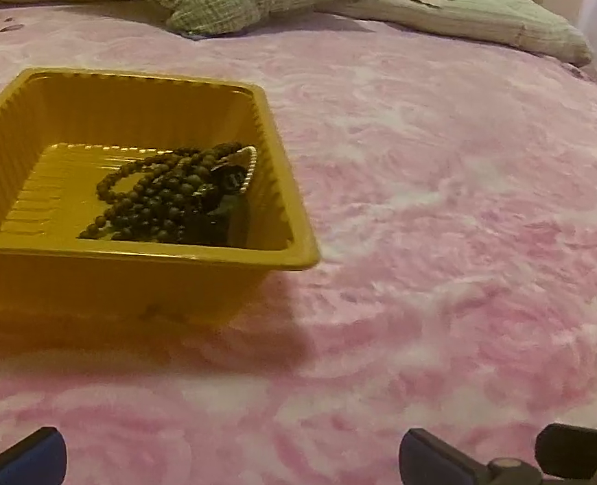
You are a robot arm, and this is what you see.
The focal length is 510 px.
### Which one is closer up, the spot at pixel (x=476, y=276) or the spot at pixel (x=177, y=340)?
I'd say the spot at pixel (x=177, y=340).

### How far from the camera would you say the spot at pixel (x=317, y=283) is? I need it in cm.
Somewhere near 31.2 centimeters.

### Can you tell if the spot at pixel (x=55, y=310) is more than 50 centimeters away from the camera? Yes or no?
no

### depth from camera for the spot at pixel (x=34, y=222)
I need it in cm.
It's 31.5 centimeters away.

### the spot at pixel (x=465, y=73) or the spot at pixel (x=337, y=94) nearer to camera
The spot at pixel (x=337, y=94) is closer.

